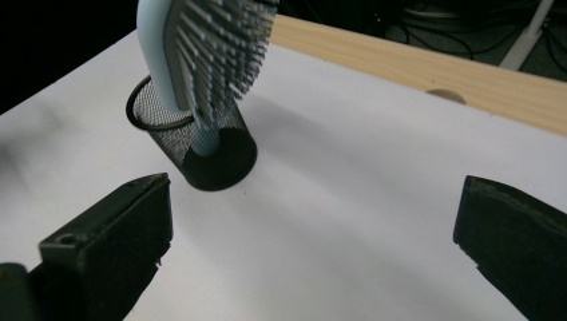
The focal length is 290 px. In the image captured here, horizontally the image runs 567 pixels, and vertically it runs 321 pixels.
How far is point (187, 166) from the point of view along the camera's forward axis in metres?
0.27

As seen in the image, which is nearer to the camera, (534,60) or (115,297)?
(115,297)

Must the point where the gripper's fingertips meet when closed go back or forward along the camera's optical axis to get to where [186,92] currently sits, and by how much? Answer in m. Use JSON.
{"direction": "forward", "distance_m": 0.050}

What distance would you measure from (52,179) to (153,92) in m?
0.21

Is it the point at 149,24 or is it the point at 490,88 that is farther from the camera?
the point at 490,88

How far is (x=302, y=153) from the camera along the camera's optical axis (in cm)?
29.4

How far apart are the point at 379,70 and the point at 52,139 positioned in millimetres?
457

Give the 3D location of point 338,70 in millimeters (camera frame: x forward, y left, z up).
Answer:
(358, -70, 113)

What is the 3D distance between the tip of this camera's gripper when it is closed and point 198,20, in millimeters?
85

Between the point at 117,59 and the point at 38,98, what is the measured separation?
0.470ft

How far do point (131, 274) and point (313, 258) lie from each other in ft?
0.59

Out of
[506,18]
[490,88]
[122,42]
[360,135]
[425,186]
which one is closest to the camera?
[425,186]

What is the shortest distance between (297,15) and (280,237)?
1393 mm

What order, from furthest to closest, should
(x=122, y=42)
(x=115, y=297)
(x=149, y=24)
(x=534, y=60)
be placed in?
(x=534, y=60) → (x=122, y=42) → (x=149, y=24) → (x=115, y=297)

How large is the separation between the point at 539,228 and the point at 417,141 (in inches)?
8.83

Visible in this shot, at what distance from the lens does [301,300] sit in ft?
0.70

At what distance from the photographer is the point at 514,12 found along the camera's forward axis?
4.447 feet

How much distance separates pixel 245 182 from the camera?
11.36 inches

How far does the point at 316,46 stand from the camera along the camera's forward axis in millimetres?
434

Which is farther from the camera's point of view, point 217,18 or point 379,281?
point 379,281

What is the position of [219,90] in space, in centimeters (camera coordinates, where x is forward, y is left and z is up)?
(15.8, 3.4, 3.9)

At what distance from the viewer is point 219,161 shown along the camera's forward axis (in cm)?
27.2

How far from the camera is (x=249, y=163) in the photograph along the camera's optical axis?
293 mm

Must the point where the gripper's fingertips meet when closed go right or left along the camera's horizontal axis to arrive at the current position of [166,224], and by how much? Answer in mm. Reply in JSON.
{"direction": "left", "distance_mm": 42}

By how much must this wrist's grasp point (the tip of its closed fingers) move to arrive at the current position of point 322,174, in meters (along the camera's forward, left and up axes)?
(0.162, -0.029, -0.004)

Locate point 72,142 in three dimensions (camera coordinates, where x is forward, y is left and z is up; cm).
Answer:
(39.0, 28.4, 2.6)

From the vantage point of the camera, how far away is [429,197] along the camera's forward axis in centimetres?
23.8
